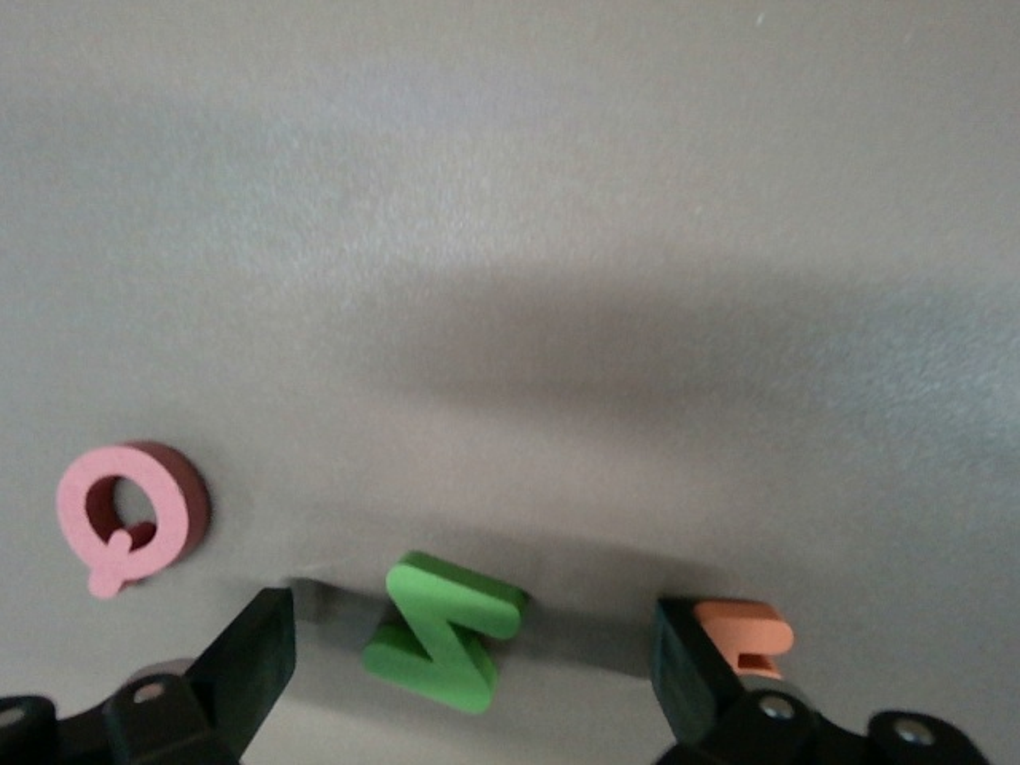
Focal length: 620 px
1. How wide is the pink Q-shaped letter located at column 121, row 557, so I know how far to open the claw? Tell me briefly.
1.4 in wide.
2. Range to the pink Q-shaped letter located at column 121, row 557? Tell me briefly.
It's about 5.7 in away.
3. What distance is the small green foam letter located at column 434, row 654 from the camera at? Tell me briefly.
The depth is 5.5 in.
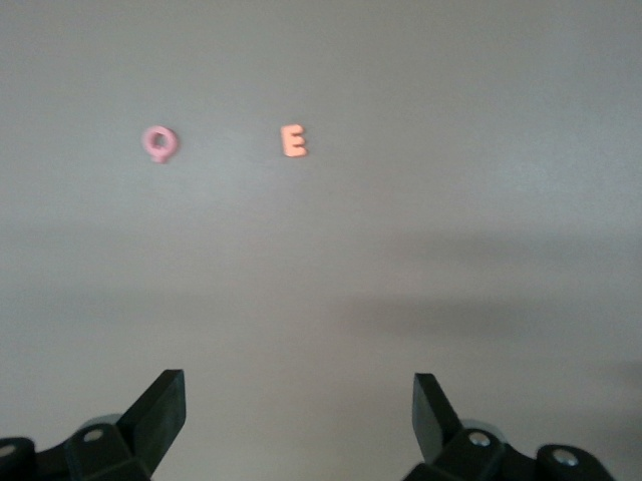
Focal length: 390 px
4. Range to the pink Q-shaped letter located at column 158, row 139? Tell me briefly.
It's about 16.2 in away.
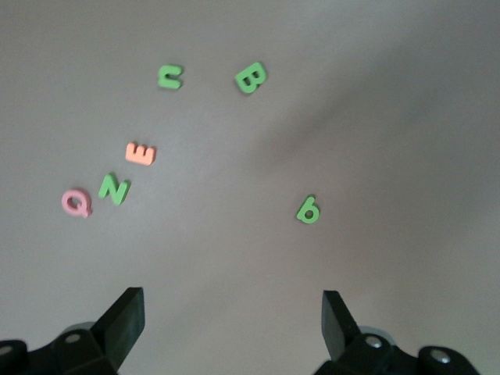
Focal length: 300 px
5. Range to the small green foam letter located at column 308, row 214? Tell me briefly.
It's about 14.9 in away.
